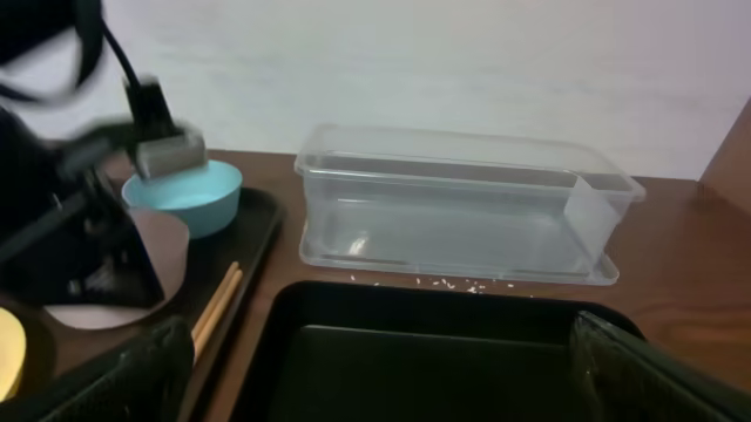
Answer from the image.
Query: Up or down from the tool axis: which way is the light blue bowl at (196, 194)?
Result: Shift down.
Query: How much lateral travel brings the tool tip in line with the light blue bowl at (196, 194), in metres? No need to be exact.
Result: Probably 0.21 metres to the left.
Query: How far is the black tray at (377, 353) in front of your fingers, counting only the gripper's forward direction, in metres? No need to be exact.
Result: Approx. 0.15 metres.
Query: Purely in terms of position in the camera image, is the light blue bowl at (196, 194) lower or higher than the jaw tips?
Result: In the camera image, the light blue bowl at (196, 194) appears higher than the jaw tips.
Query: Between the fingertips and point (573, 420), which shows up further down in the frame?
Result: Point (573, 420) is further down in the frame.
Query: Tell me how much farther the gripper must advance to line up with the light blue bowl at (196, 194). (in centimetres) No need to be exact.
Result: The light blue bowl at (196, 194): 35 centimetres.
